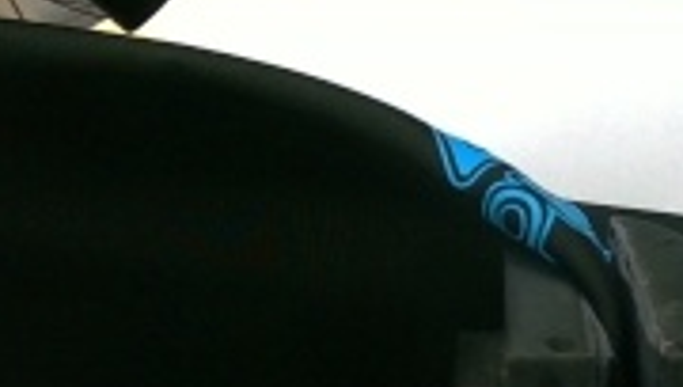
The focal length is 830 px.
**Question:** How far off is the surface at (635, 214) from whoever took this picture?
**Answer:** It's about 12.1 inches away.

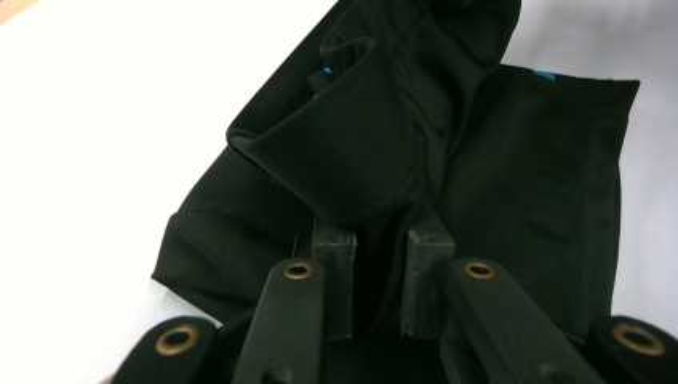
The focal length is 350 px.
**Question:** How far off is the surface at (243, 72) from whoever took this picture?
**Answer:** It's about 9.2 inches away.

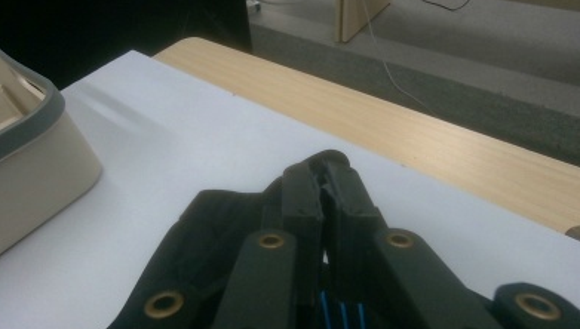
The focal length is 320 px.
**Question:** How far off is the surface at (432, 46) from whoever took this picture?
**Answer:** It's about 63.3 inches away.

